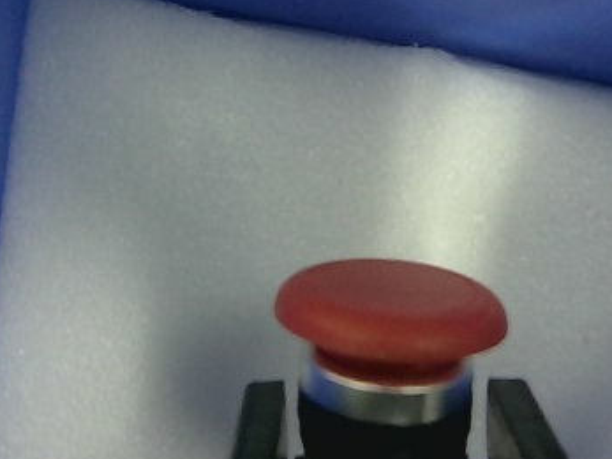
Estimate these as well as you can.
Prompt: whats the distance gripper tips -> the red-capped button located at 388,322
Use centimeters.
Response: about 3.3 cm

